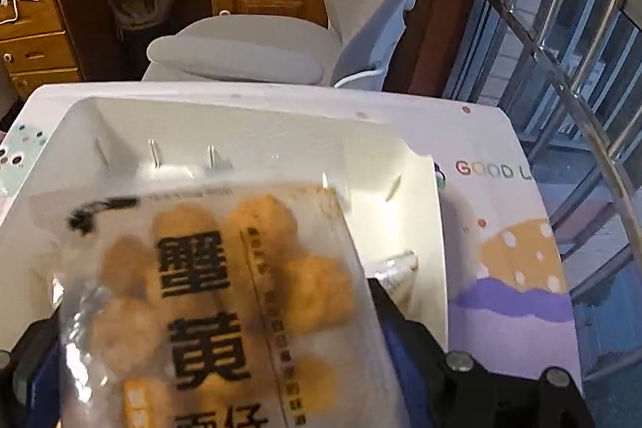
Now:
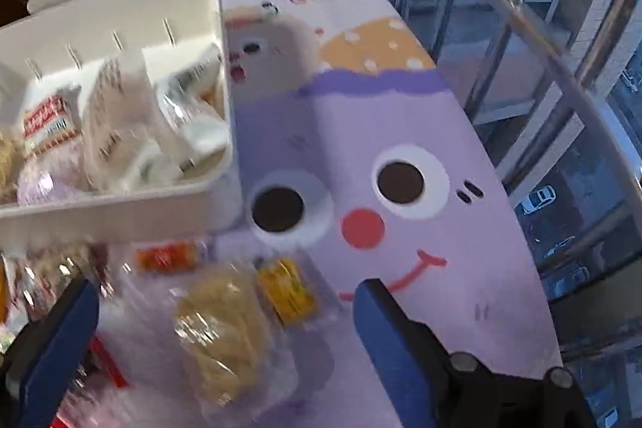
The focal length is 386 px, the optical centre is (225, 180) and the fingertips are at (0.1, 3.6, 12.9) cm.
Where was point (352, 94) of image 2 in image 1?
[500, 313]
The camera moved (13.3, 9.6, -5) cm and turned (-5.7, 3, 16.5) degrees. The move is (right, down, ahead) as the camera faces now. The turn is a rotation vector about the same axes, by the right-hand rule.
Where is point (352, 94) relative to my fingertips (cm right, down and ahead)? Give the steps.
Same point in image 1: (500, 313)
Lens distortion: too large to triangulate
Estimated depth ~ 33.1 cm
Right of the camera ~ 11.6 cm
Down from the camera ~ -7.7 cm
From the fingertips = (right, down, depth) - fingertips = (11.6, -7.7, 33.1) - (0.1, 3.6, 12.9) = (11.5, -11.3, 20.2) cm
Would the fingertips close on that exact spot? no
